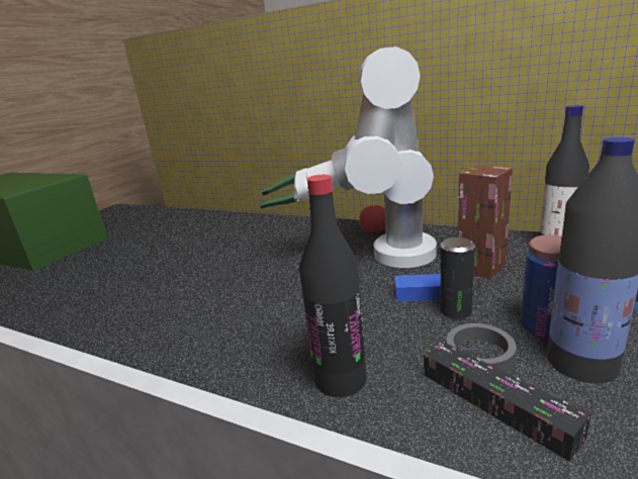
(1) Tell me the distance between the camera and the surface at <514, 202>.
A) 124.4 centimetres B) 207.4 centimetres
Solution: A) 124.4 centimetres
(2) Which is at less depth: the bottle at <563, 173> or the can at <456, 278>?
A) the can B) the bottle
Solution: A) the can
(3) Is the surface at <339, 274> less than 29 centimetres from the camera?
A) No B) Yes
Solution: A) No
(4) what is distance of the surface at <553, 240> to the camera
A) 93.0 centimetres B) 62.7 centimetres
Solution: B) 62.7 centimetres
(5) Range to the surface at <574, 435>?
A) 74.6 centimetres B) 44.2 centimetres
Solution: B) 44.2 centimetres
(6) Which is nearer to us in this shot, the surface at <473, 449> or the surface at <381, 11>?
A) the surface at <473, 449> B) the surface at <381, 11>
Solution: A) the surface at <473, 449>
(7) Camera-to-surface at <545, 232> range?
A) 172.3 centimetres B) 332.1 centimetres C) 89.4 centimetres D) 46.4 centimetres
Solution: C) 89.4 centimetres
